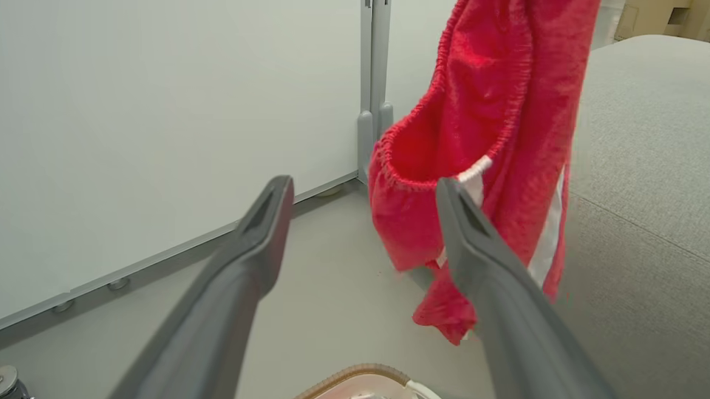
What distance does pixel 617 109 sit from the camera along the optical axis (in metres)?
0.542

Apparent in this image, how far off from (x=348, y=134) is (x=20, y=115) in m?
0.604

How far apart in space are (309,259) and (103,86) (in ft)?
1.636

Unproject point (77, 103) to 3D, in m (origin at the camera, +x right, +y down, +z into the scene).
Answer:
(-0.419, -0.145, 0.524)

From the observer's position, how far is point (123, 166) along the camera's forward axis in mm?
609

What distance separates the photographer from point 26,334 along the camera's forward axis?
0.650 meters

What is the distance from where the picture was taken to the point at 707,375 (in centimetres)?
34.9

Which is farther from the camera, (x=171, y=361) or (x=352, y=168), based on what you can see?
(x=352, y=168)

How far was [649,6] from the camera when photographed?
195.3 centimetres

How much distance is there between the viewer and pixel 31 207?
1.821 feet

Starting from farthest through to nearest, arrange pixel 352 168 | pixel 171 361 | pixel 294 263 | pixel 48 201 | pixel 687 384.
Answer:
pixel 352 168
pixel 294 263
pixel 48 201
pixel 687 384
pixel 171 361

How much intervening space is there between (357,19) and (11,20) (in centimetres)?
56.1

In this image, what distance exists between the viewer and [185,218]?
2.388 ft

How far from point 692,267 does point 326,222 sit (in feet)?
2.276

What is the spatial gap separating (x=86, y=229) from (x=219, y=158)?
0.862 ft

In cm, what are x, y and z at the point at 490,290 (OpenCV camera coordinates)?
(3.1, 2.1, 8.1)

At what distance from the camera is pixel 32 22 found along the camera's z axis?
17.63 inches

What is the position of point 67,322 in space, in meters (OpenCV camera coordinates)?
(-0.558, 0.240, 0.675)

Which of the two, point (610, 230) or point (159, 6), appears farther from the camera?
point (159, 6)

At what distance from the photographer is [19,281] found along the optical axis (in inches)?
23.51

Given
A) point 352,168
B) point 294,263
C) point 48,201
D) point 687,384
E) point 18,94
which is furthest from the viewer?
point 352,168

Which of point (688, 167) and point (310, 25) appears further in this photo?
point (310, 25)

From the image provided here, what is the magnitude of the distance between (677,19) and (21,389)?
308.4 centimetres
